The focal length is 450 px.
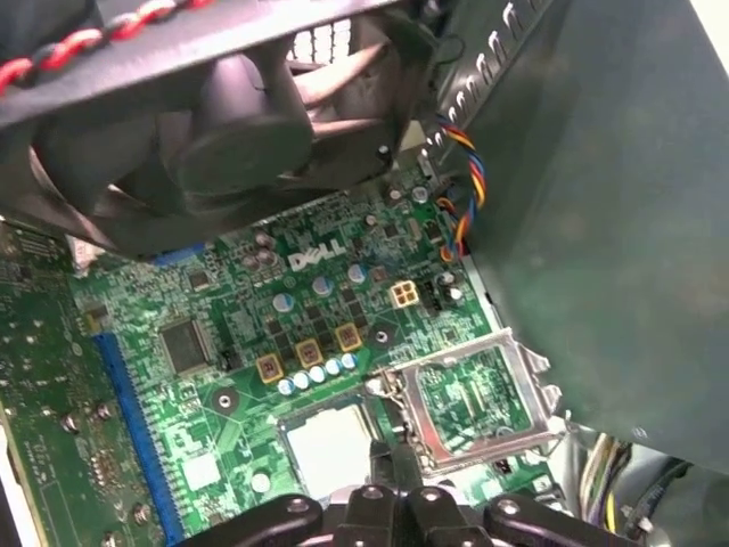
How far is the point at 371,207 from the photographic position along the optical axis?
0.712ft

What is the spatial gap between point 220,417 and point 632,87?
189 mm

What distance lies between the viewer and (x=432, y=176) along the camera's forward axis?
0.728ft

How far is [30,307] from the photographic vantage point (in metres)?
0.15

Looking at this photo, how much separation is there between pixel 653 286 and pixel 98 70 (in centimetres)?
12.9

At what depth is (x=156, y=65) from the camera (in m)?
0.07

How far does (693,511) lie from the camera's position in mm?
221

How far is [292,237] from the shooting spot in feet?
0.69

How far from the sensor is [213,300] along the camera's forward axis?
8.04 inches

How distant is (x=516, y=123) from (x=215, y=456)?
17.9cm

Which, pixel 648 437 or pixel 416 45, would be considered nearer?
pixel 416 45

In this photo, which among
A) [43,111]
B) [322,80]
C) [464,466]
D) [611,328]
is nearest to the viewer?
[43,111]

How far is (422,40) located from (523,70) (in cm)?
5.8

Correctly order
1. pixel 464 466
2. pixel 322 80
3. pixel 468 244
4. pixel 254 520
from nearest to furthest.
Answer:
pixel 254 520, pixel 322 80, pixel 464 466, pixel 468 244

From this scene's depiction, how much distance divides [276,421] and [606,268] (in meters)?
0.15

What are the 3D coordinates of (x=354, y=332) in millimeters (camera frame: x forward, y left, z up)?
(200, 5, -24)

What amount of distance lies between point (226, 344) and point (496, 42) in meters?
0.16

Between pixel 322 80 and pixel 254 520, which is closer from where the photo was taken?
pixel 254 520

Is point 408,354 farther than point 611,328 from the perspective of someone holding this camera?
Yes

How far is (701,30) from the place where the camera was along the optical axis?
0.08 m

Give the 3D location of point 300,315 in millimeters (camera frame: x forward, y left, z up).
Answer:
(207, 30, -17)

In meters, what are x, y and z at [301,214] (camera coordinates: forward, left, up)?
(0.213, 0.030, 0.030)

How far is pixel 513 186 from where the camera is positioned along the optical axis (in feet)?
0.54
